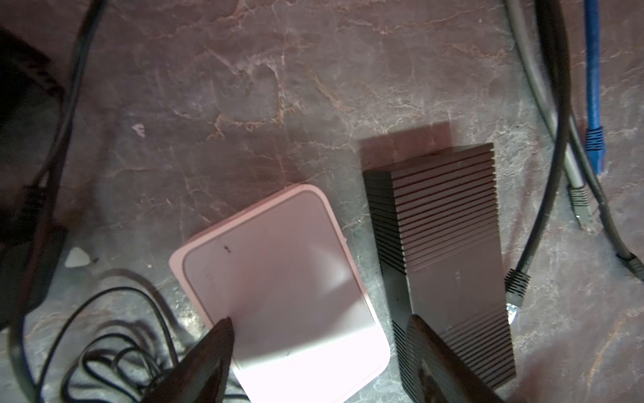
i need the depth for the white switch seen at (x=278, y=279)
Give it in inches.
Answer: 4.1 in
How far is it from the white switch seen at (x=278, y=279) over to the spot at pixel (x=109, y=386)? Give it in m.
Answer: 0.095 m
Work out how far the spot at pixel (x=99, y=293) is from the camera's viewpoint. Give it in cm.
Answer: 10.3 cm
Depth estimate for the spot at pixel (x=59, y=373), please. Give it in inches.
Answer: 4.0 in
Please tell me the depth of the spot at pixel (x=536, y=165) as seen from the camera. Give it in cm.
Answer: 17.2 cm
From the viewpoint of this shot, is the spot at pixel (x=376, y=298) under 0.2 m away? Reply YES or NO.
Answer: YES
